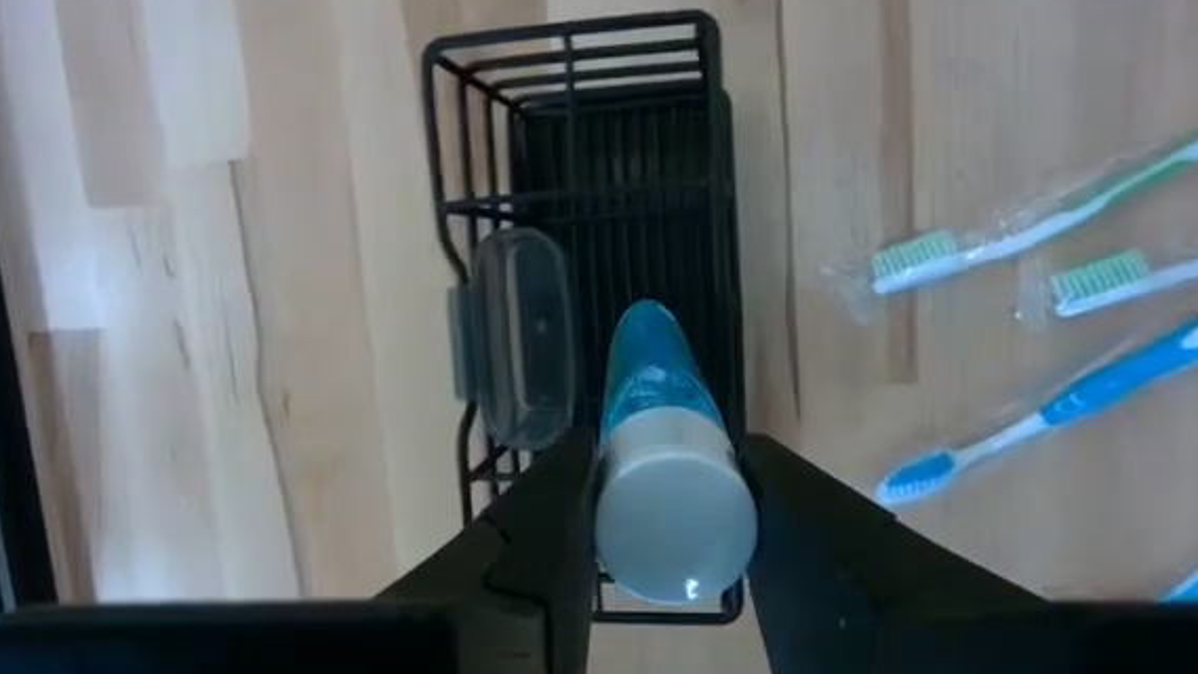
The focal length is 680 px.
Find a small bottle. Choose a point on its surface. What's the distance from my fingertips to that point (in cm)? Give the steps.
Where the fingertips would meet: at (667, 460), depth: about 11.0 cm
Small bottle: at (674, 521), depth: about 8.5 cm
Ahead = object depth - fingertip depth = 8.5 - 11.0 = -2.5 cm
Right of the fingertips: about -0.1 cm
Down from the fingertips: about 0.3 cm
Straight-line distance = sqrt(ahead^2 + right^2 + down^2) = sqrt((-2.5)^2 + (-0.1)^2 + 0.3^2) = 2.5 cm
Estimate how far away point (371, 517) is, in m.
0.300
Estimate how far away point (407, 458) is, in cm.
29.6
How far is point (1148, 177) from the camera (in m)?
0.236
